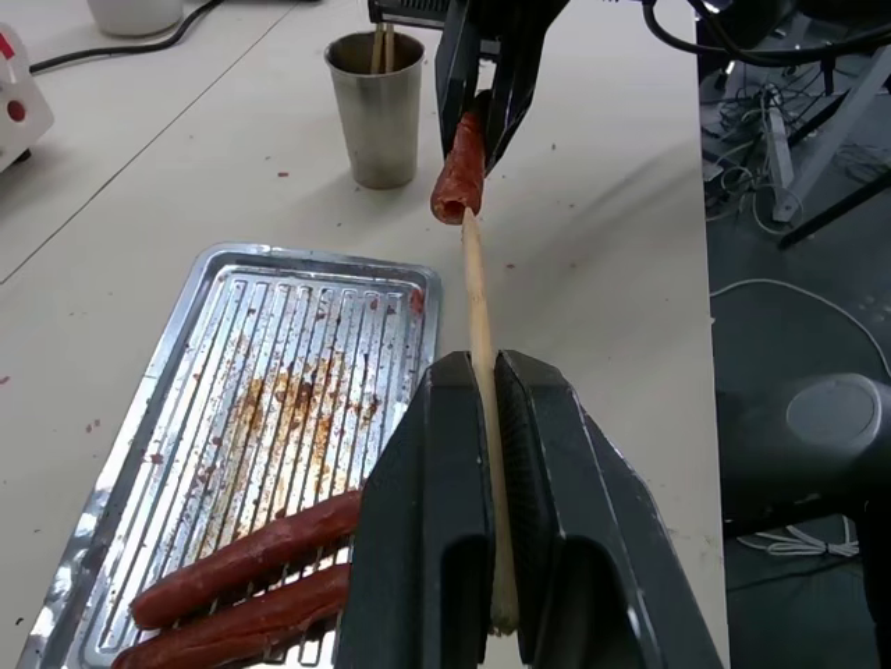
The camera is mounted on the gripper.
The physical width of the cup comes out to 5.2 cm.
